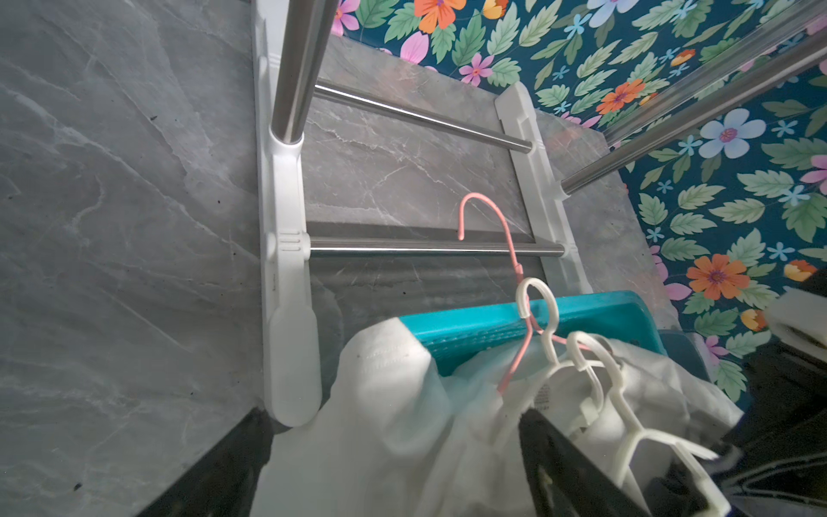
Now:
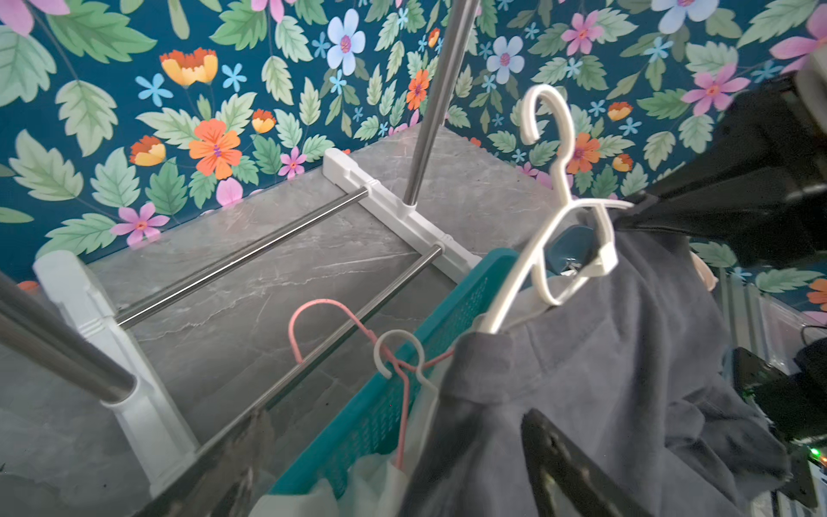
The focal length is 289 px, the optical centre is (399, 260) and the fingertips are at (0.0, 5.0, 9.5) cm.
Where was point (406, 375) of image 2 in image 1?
[532, 330]
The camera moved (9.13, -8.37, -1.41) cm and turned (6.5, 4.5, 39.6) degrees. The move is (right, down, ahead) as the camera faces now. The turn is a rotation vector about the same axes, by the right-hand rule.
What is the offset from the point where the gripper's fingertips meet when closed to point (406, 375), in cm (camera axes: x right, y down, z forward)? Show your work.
Match in image 1: (532, 330)
Lens distortion: small
With the camera's turn undone = (532, 330) rotated by (-6.5, -4.5, -39.6) degrees = (533, 267)
Disparity in x = 533 - 406 = 127 px
Pixels from centre = 533 - 399 = 134 px
Depth = (focal length × move right - pixels from centre × move ahead) / disparity = (289 × 9.13 - 134 × (-1.41)) / 127 = (2638.57 - (-188.94)) / 127 = 2827.51 / 127 = 22.3 cm
Right of the camera ≈ 0.6 cm
Down from the camera ≈ 8.3 cm
Offset = (right, down, depth) - fingertips = (0.6, 8.3, 22.3) - (0.0, 5.0, 9.5) = (0.6, 3.3, 12.8) cm
Would closing now pinch that exact spot? no
